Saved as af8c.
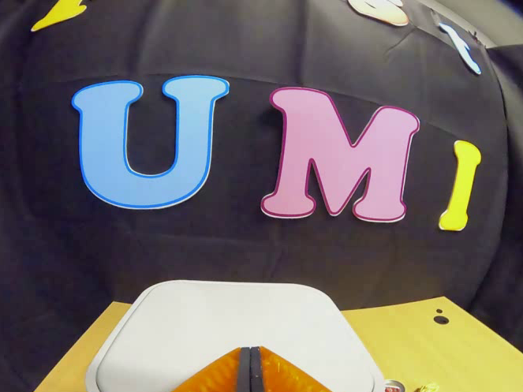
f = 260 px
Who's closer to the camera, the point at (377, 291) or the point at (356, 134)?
The point at (356, 134)
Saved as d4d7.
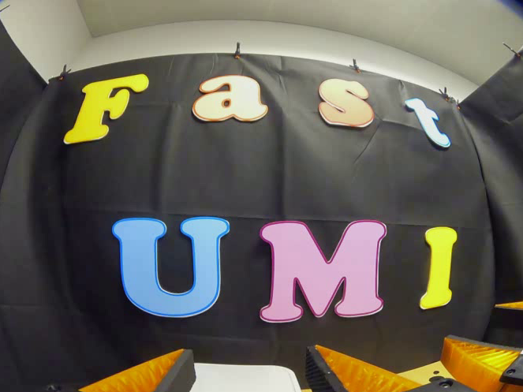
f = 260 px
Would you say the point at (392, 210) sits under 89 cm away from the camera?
Yes
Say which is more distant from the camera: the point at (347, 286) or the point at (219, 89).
The point at (219, 89)
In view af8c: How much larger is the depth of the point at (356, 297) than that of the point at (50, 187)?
18.8 cm
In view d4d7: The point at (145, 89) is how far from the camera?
75.6 cm
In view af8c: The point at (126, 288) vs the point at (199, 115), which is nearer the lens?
The point at (199, 115)
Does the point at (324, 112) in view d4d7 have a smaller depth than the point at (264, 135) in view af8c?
No
